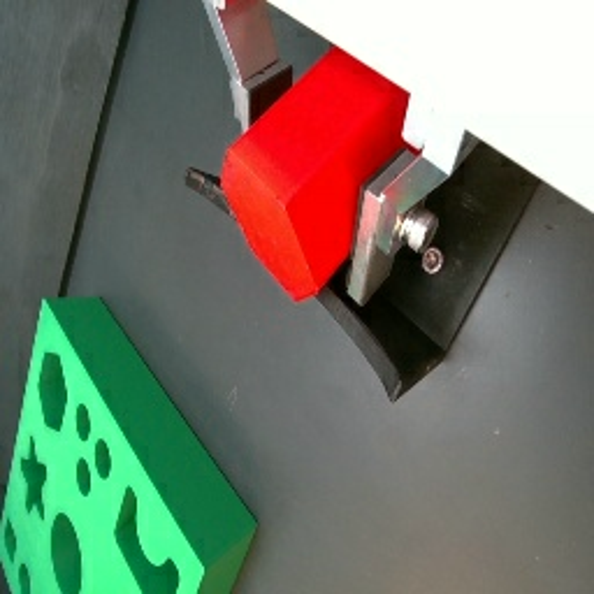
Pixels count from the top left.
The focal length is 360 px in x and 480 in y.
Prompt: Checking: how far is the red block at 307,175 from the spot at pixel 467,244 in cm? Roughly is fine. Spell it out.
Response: Nine centimetres.

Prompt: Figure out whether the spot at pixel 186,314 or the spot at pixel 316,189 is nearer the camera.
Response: The spot at pixel 316,189.

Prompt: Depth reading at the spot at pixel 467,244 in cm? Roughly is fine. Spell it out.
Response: Seventeen centimetres.

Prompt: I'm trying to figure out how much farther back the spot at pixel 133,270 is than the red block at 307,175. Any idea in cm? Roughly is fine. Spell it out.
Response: Twenty-one centimetres.

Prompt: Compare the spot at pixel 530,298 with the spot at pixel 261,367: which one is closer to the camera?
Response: The spot at pixel 530,298.

